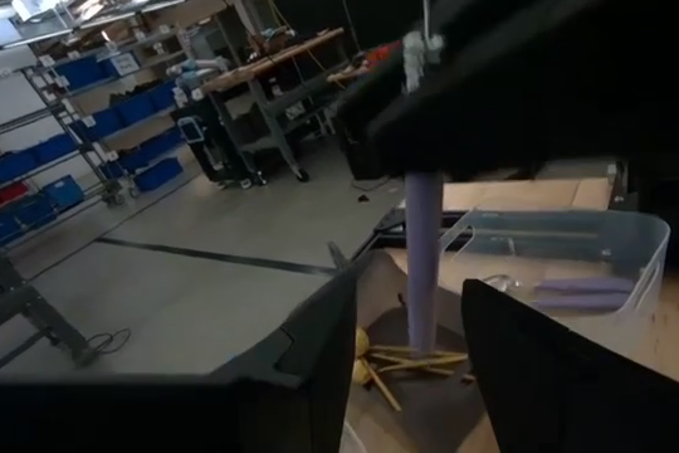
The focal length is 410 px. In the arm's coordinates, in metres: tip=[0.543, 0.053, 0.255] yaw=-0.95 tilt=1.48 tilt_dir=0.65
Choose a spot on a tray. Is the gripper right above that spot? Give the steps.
Tray: pixel (579, 290)
Spot straight below the gripper: (417, 301)
Gap right in the picture ~ 0.138 m
Gap up in the picture ~ 0.258 m
Picture right, in the arm's axes = (cos(yaw), sin(yaw)) = (cos(-0.95), sin(-0.95)) = (0.582, -0.813)
Picture up, in the arm's axes = (-sin(yaw), cos(yaw)) = (0.813, 0.582)
Move = gap right * picture right + gap up * picture up = 0.138 * (0.582, -0.813) + 0.258 * (0.813, 0.582) = (0.290, 0.038) m
Goal = tip + move = (0.543, 0.053) + (0.290, 0.038) = (0.833, 0.091) m
Distance to move = sqrt(0.290**2 + 0.038**2) = 0.292 m
Lined up (within 0.02 m)? 0.292 >= 0.02, so no
